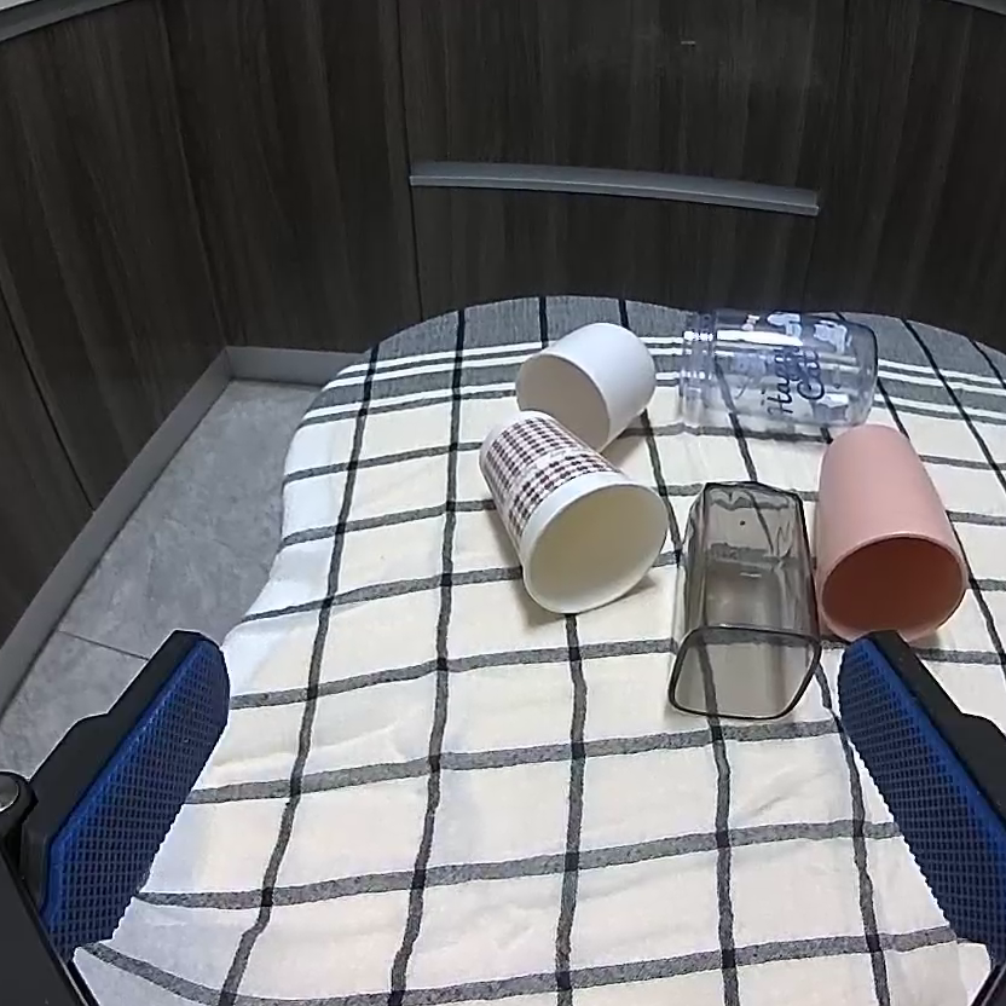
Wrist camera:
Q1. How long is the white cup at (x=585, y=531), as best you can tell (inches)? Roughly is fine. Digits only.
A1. 4

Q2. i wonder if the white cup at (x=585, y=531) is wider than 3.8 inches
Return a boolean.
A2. False

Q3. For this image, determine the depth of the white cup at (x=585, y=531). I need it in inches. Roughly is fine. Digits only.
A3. 13

